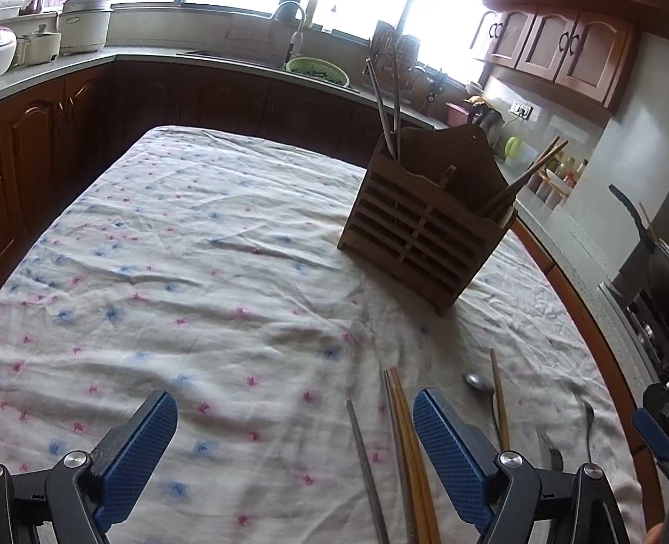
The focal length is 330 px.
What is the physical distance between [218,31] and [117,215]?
1.723 meters

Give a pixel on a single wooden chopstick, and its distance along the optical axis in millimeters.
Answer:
(499, 400), 274 millimeters

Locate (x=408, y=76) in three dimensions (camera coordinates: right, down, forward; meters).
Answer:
(0.422, -1.036, 1.501)

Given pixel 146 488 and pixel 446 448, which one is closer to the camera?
pixel 446 448

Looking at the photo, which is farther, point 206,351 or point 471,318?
point 471,318

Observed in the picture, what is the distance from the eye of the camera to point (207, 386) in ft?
0.616

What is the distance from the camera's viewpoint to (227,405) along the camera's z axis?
18.4cm

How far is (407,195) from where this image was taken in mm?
308

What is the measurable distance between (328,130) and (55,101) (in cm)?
108.0

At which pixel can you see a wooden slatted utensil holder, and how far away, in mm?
(425, 229), 313 mm

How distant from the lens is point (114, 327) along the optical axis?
0.190 meters

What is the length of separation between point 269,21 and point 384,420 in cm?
189.9

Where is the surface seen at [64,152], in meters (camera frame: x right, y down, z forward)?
(-0.971, -0.481, 0.857)

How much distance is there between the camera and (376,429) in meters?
0.210

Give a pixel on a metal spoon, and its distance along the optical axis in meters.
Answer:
(479, 381), 0.275 meters

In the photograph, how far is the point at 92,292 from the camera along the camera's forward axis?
0.665 feet

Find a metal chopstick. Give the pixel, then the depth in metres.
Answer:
(373,491), 0.173 metres

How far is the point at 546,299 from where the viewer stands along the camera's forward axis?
501mm

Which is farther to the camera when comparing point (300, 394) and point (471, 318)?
point (471, 318)

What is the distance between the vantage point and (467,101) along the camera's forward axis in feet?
5.230

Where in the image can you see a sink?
(233, 59)

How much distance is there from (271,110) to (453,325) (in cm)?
121.5

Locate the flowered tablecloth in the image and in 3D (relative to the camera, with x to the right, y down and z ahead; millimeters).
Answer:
(201, 293), at (-103, 16, 243)
